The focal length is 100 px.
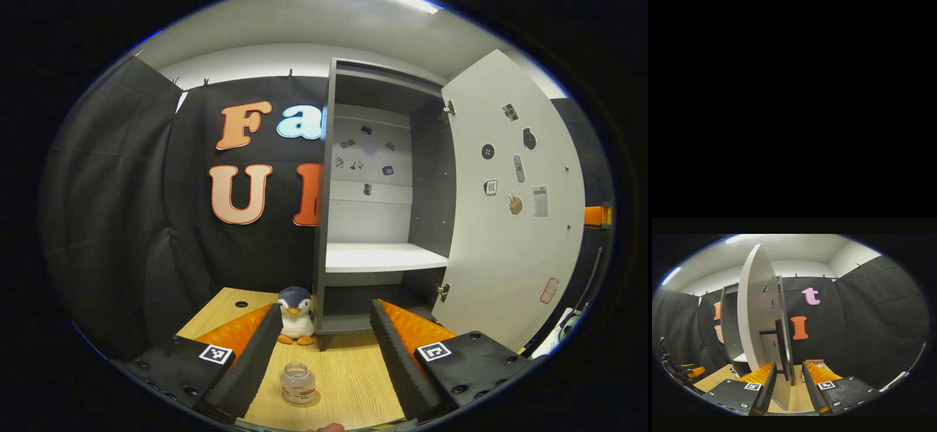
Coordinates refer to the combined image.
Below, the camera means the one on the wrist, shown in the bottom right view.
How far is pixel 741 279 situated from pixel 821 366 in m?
0.868

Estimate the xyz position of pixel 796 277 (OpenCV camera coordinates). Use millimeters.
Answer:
(37, -711, 1101)

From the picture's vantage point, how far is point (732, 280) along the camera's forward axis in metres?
1.362

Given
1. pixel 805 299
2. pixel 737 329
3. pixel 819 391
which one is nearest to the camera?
pixel 819 391

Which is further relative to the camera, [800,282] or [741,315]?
[800,282]

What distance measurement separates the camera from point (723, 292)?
472mm

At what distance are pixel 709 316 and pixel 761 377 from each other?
1438 mm

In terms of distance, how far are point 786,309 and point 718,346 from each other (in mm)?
1109

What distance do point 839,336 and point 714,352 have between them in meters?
1.735

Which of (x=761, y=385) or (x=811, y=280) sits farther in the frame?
(x=811, y=280)

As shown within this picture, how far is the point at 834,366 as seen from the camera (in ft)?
3.536

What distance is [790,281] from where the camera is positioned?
1085 mm

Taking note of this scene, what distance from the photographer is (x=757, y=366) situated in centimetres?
11.8

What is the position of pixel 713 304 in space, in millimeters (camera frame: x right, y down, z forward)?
(-1139, -343, 941)

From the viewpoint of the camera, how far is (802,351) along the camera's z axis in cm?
107.7

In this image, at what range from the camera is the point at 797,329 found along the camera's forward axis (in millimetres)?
1075

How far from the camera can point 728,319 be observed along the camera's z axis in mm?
557
